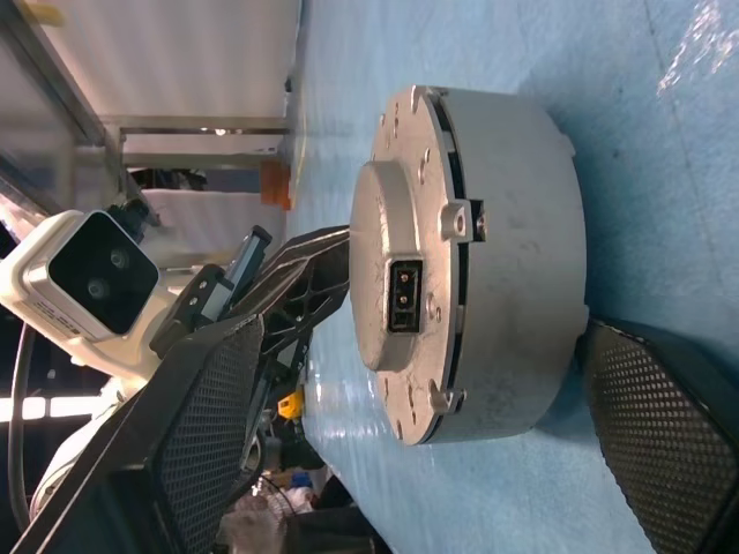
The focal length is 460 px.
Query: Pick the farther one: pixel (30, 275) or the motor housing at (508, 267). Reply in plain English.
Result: As for pixel (30, 275) and the motor housing at (508, 267), the farther away is pixel (30, 275).
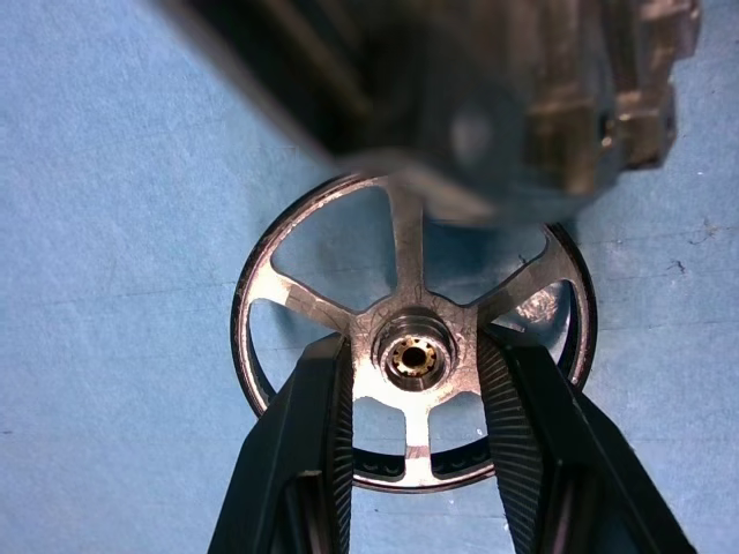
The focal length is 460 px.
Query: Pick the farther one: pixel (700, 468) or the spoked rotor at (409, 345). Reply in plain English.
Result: As for pixel (700, 468) and the spoked rotor at (409, 345), the farther away is pixel (700, 468).
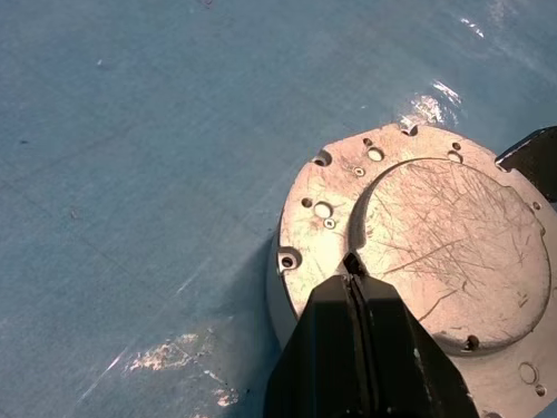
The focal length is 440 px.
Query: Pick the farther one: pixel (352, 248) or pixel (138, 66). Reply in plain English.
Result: As for pixel (352, 248) and pixel (138, 66), the farther away is pixel (138, 66).
